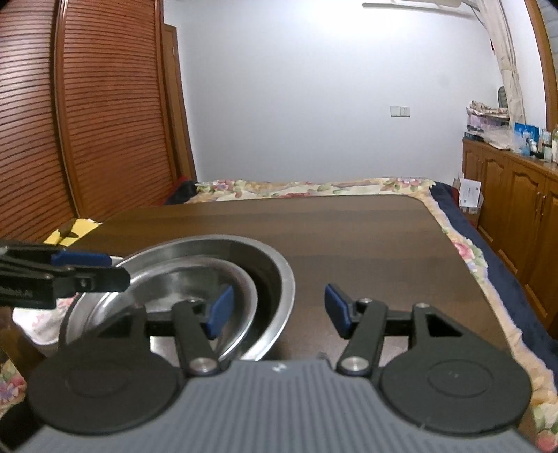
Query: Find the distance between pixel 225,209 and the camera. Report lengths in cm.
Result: Pixel 225,209 sits about 46.6 centimeters away.
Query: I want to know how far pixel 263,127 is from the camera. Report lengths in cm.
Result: Approximately 209.5 centimeters.
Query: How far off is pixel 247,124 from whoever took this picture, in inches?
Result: Around 83.2 inches.
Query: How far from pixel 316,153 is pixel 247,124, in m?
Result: It comes to 0.657 meters.
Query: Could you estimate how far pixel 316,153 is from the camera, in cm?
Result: About 208.9 centimeters from the camera.
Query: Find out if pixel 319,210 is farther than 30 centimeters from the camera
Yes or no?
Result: Yes
